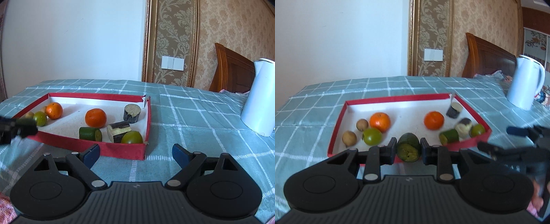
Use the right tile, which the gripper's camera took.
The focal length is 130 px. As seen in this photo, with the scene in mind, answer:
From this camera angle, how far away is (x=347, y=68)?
73.8 cm

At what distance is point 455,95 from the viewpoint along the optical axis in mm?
377

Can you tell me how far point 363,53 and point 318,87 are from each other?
0.382 meters

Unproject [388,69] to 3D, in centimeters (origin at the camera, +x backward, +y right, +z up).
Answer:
(-87.6, -14.7, 28.1)

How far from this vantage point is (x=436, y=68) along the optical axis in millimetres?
952

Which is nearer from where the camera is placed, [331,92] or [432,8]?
[331,92]

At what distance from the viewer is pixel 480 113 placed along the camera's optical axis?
0.357 meters

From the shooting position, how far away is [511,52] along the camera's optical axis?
165.1 cm

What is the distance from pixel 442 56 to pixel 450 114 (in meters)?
0.759

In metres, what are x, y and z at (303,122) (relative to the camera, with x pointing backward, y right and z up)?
(-0.268, -0.297, -0.038)

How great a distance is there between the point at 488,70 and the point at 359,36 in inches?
52.03

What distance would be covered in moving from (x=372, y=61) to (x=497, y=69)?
1.477 metres

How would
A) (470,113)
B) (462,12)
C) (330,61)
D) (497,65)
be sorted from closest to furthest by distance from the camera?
1. (470,113)
2. (330,61)
3. (462,12)
4. (497,65)

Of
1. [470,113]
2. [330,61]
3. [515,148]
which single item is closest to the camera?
[515,148]

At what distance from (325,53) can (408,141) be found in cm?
80.9

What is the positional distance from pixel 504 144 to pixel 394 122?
0.908ft

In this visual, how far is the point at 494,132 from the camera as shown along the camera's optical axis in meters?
0.274

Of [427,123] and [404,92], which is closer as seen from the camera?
[427,123]

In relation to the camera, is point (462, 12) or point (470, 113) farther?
point (462, 12)

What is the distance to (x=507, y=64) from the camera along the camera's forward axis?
4.962 ft

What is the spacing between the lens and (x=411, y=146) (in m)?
0.131

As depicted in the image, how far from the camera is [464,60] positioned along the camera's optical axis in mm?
1132

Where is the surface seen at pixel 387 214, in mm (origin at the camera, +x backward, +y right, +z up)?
(-36, -8, -40)
